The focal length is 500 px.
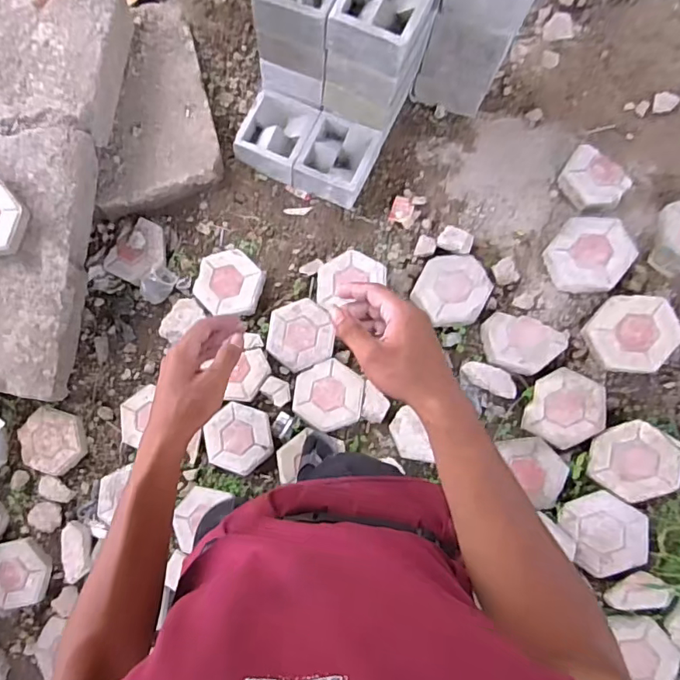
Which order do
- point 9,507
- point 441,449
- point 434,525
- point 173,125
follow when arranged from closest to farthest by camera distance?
point 441,449 < point 434,525 < point 9,507 < point 173,125

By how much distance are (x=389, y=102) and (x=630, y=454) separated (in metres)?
1.140

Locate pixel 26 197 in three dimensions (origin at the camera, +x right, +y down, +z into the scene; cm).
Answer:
(-88.9, -40.1, 135.6)

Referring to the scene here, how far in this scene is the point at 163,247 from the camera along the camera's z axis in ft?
5.323

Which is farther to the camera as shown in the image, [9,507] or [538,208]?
[538,208]

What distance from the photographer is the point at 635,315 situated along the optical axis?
5.064ft

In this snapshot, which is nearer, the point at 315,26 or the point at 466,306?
the point at 315,26

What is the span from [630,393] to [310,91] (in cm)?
125.0

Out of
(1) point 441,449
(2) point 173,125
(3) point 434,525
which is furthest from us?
(2) point 173,125

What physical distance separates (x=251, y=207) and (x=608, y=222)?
3.300ft

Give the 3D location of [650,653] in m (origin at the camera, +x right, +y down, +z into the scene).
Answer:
(0.791, 0.827, 1.379)

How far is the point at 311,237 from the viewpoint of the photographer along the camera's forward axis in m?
1.675

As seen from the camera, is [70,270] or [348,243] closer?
[70,270]

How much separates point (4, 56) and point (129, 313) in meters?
0.781

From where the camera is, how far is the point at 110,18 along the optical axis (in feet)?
4.907

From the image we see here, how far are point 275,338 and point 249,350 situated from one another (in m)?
0.088

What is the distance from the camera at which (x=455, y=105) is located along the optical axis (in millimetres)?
1759

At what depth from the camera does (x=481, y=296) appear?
1601 millimetres

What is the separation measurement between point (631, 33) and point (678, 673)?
5.867 ft

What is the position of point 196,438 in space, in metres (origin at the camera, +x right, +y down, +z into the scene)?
(-0.450, 0.309, 1.479)

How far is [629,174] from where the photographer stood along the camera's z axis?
1.753 meters

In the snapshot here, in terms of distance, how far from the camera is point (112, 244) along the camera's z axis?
1.607m

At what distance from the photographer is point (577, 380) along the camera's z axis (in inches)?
60.59
